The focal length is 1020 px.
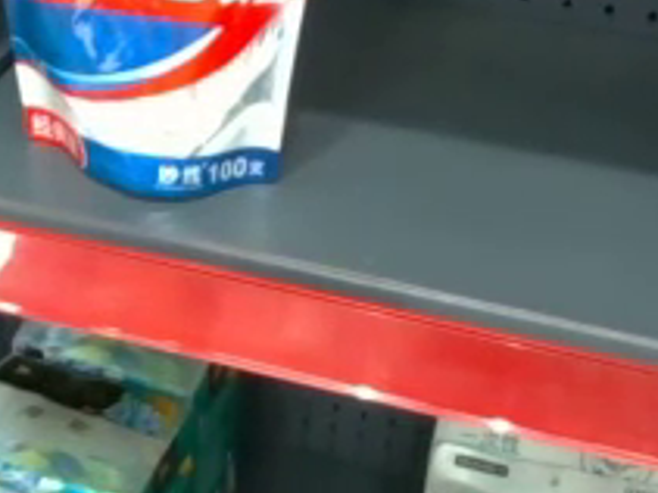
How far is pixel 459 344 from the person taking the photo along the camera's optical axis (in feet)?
1.312

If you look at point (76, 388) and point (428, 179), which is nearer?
point (428, 179)

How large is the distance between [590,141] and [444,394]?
180mm

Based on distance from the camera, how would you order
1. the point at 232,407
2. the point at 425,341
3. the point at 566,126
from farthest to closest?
the point at 232,407 > the point at 566,126 > the point at 425,341

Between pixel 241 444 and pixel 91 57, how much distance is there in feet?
1.462

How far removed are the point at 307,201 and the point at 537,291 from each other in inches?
4.12

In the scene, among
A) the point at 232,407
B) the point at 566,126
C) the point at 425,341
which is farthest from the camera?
the point at 232,407

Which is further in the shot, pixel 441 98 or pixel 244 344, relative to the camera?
pixel 441 98

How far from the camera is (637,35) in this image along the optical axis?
616mm

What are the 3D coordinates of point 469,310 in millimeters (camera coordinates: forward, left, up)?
(401, -51, -25)

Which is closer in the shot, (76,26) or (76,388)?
(76,26)

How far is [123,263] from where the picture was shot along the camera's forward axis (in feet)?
1.354

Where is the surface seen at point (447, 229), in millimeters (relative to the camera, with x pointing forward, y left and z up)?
(447, -47, 6)

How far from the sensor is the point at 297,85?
0.541m

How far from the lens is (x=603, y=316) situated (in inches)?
15.99

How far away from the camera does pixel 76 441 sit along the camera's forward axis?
574 mm

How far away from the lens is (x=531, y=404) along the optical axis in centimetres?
39.9

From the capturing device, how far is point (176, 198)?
439 mm

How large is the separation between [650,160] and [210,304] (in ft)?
0.762

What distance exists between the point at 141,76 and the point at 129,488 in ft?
0.800

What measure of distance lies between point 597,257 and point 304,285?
0.124 m

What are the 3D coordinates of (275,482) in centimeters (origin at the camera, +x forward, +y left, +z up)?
(79.3, 4.4, -18.4)

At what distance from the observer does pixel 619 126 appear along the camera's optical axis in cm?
53.8
